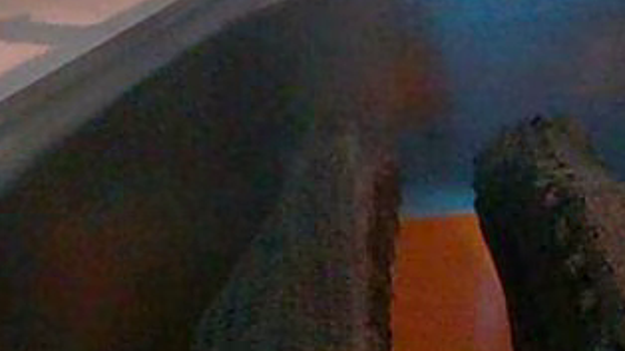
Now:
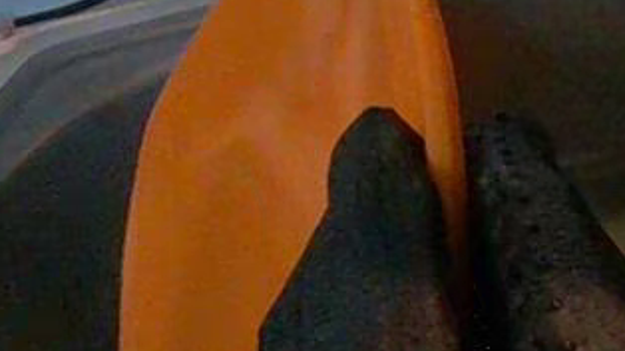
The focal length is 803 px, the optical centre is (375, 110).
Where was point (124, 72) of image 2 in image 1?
out of view
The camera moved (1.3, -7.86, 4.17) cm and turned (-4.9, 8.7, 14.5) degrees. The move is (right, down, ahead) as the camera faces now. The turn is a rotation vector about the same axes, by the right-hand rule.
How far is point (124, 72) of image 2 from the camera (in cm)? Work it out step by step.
Same point in image 1: out of view, so can't triangulate
Depth ≈ 39.1 cm
